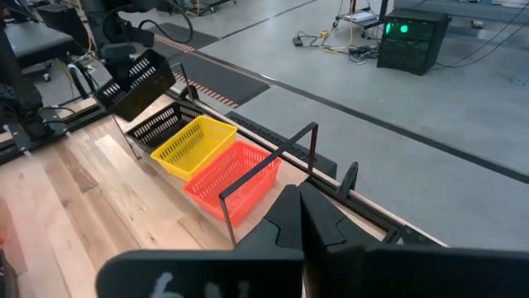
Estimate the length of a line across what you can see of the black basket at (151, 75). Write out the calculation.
True size ~ 15.2 cm
Opposite edges: (106, 112), (166, 61)
Apparent size = sqrt((166 - 106)**2 + (112 - 61)**2) = 79 px
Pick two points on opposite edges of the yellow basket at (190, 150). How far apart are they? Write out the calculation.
True size ~ 15.6 cm
Opposite edges: (166, 169), (223, 123)
Apparent size = sqrt((223 - 166)**2 + (169 - 123)**2) = 73 px
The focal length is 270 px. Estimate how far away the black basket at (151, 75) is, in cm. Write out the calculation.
Distance = focal length * true size / apparent size = 270 * 15.2 / 79 = 51.9 cm
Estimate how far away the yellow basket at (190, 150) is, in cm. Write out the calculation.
Distance = focal length * true size / apparent size = 270 * 15.6 / 73 = 57.7 cm
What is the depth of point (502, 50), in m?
2.818
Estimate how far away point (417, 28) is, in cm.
240.6
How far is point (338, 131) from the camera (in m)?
2.045
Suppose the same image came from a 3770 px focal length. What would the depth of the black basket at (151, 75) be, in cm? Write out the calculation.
Distance = focal length * true size / apparent size = 3770 * 15.2 / 79 = 725.4 cm
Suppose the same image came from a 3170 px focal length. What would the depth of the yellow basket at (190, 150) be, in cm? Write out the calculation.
Distance = focal length * true size / apparent size = 3170 * 15.6 / 73 = 677.4 cm
